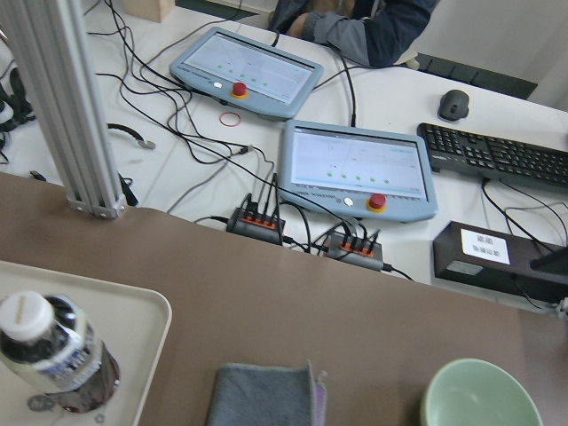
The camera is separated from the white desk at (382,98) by 95 cm.
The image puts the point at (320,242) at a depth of 67 cm.
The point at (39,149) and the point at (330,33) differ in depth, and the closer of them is the point at (39,149).
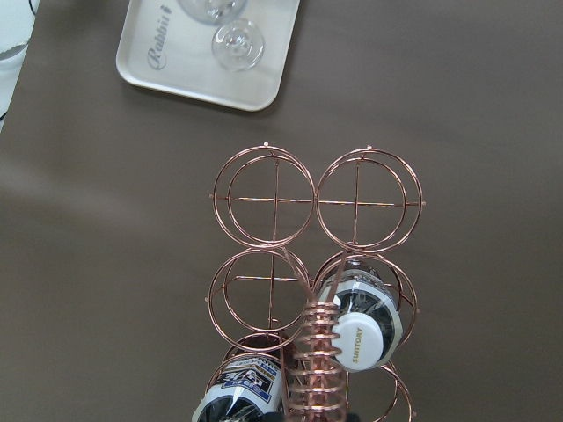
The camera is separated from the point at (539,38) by 52 cm.
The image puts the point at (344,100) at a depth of 54 cm.
